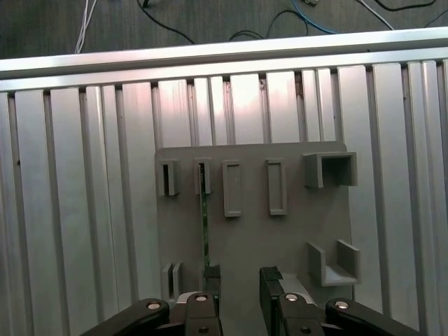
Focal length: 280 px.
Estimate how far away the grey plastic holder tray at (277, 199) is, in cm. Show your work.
Actual size ≈ 20.5 cm
Edge pixels: (159, 243), (350, 236)
Apparent size = √((350 - 159)² + (243 - 236)²) = 191 px
Distance from the camera = focal length · actual size / apparent size = 280 · 20.5 / 191 = 30.1 cm
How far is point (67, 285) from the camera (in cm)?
30.0
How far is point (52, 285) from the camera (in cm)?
30.0
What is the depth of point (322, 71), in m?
0.303
